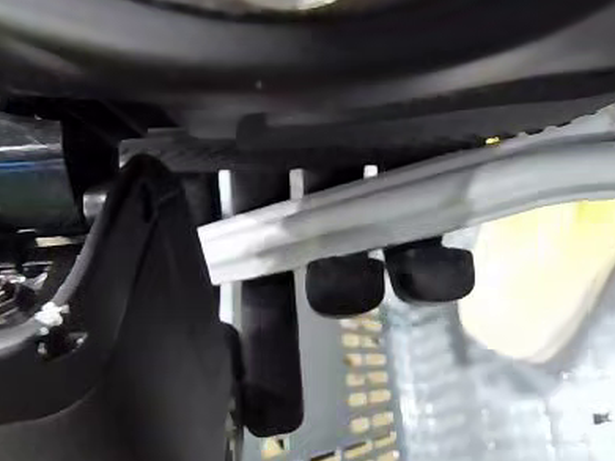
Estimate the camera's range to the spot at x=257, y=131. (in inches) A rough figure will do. Somewhere near 3 inches.
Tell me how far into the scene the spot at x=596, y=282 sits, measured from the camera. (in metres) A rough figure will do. Somewhere near 0.27 metres.
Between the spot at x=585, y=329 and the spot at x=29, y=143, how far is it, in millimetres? Approximately 296 millimetres.
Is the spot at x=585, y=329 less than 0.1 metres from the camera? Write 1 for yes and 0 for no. 0
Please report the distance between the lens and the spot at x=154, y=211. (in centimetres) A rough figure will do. That's 6 centimetres.
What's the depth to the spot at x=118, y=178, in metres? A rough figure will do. 0.06 metres.
